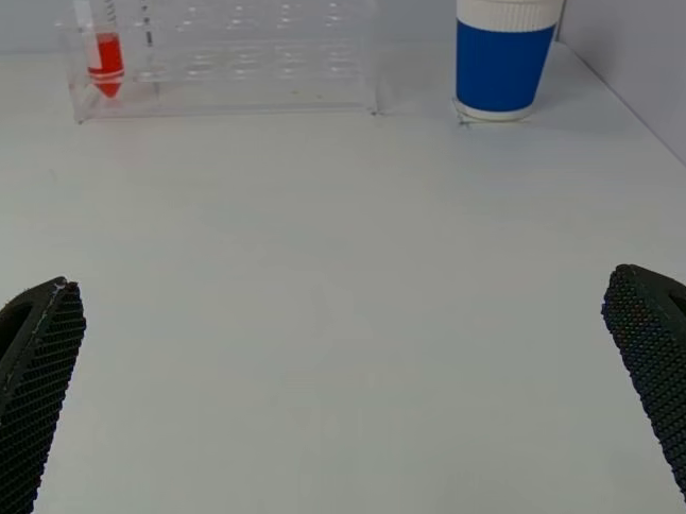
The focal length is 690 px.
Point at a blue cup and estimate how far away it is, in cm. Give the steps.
Position in the image: (504, 22)
Edge pixels: (457, 44), (548, 48)
Apparent span = sqrt((548 - 457)^2 + (48 - 44)^2) = 91 px
Actual span ≈ 6.3 cm
Distance = focal length * actual span / apparent span = 690 * 6.3 / 91 = 47.8 cm
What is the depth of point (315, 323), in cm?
34.1
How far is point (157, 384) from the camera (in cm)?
31.0
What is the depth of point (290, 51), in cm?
51.6
